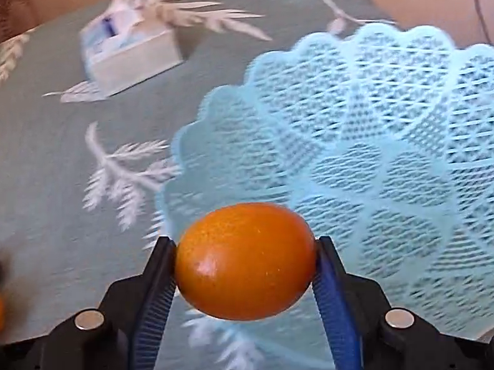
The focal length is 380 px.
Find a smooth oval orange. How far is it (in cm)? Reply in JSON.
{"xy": [246, 261], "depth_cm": 9.9}
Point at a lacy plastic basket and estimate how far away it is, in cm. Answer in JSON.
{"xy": [401, 142], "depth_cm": 23.8}
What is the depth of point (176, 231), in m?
0.186
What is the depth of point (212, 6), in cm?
48.4
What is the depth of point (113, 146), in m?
0.318
